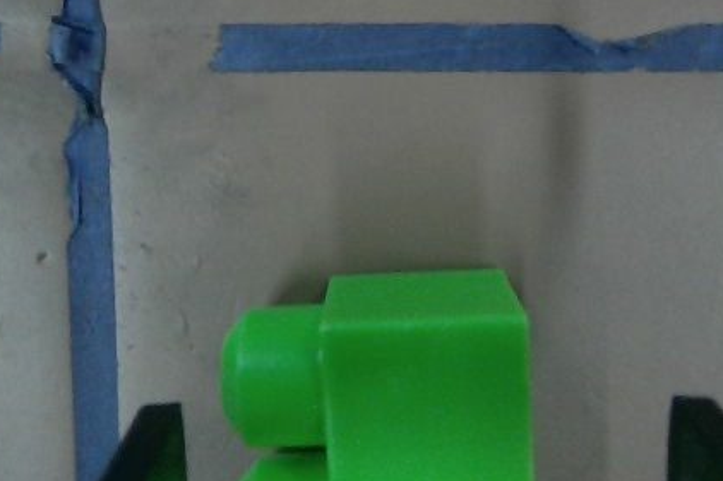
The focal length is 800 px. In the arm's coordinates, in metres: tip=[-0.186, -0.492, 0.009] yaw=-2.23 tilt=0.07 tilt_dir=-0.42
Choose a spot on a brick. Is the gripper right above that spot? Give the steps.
Brick: at (403, 408)
Going straight down, the gripper lands at: (421, 418)
Gap right in the image ≈ -0.004 m
Gap up in the image ≈ 0.008 m
Image right, in the arm's axes = (cos(yaw), sin(yaw)) = (cos(-2.23), sin(-2.23)) = (-0.612, -0.790)
Image up, in the arm's axes = (-sin(yaw), cos(yaw)) = (0.790, -0.612)
Move = gap right · image right + gap up · image up = -0.004 · (-0.612, -0.790) + 0.008 · (0.790, -0.612) = (0.009, -0.002) m
Goal = tip + move = (-0.186, -0.492) + (0.009, -0.002) = (-0.177, -0.494) m
Length of the move = √(0.009² + (-0.002)²) = 0.009 m
Lined up (within 0.02 m)? 0.009 < 0.02, so yes
